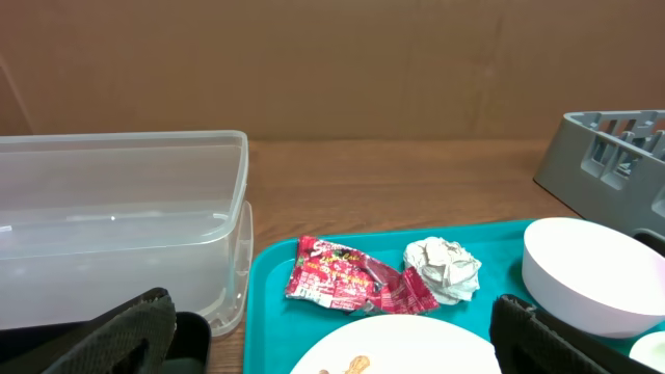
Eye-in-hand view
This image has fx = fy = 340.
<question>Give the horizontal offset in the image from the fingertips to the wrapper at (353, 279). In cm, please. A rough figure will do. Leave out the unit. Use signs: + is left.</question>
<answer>-2</answer>
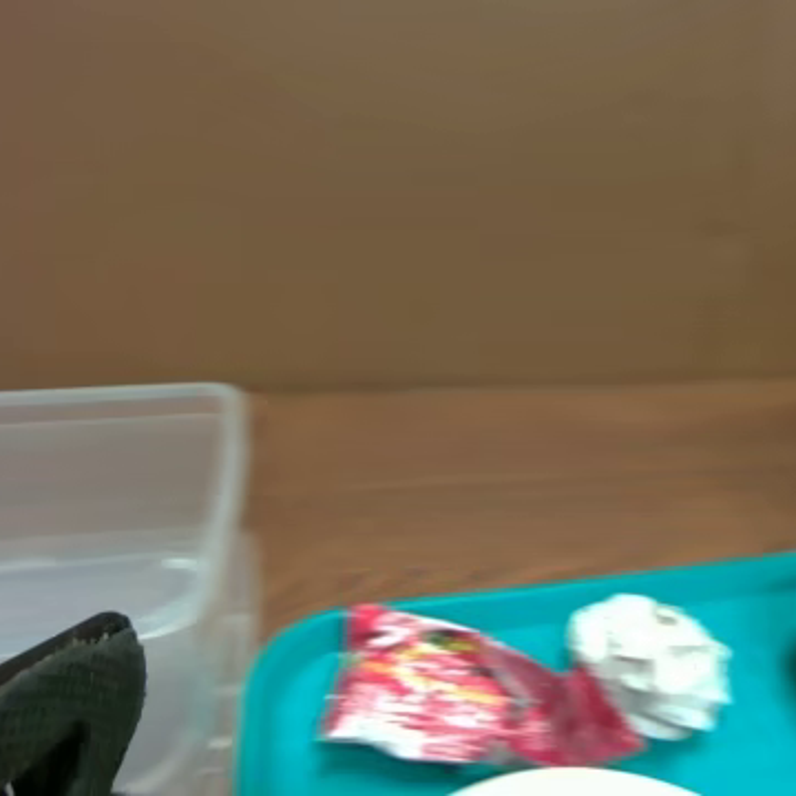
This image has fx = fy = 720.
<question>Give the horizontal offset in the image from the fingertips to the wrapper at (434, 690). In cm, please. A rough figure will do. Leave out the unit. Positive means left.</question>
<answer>+2</answer>
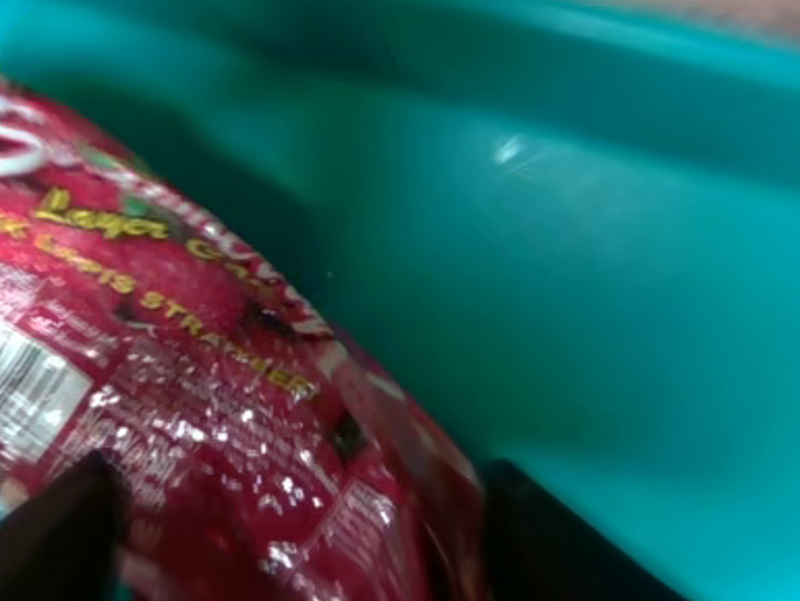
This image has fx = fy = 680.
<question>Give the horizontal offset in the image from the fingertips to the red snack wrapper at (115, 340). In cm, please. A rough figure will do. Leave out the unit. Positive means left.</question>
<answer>+2</answer>
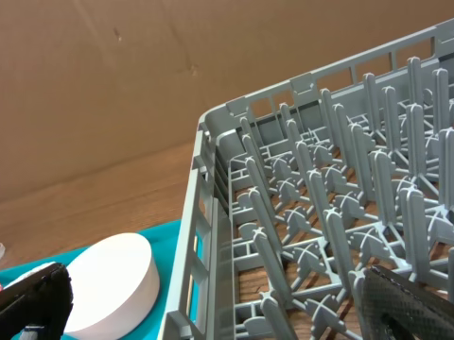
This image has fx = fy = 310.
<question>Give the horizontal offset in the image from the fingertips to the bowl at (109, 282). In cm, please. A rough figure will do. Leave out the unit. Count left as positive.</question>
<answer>+11</answer>
